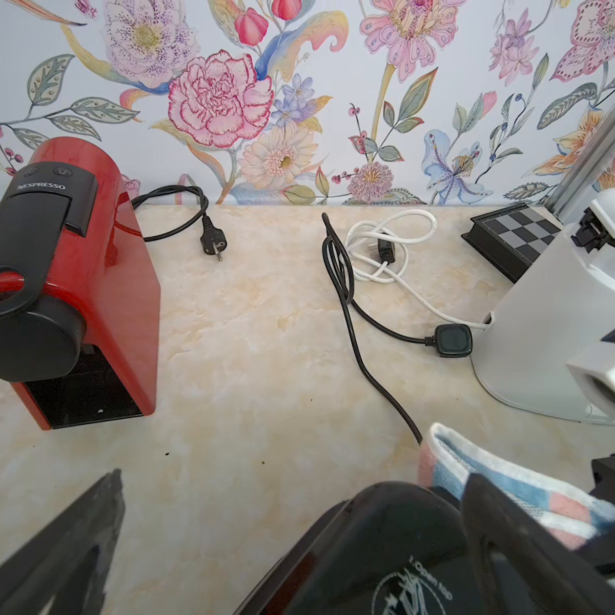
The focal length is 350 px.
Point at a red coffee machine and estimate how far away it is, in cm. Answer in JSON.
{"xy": [61, 287], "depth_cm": 22.5}
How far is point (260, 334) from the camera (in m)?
0.45
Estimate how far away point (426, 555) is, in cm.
11.4
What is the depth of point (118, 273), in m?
0.31
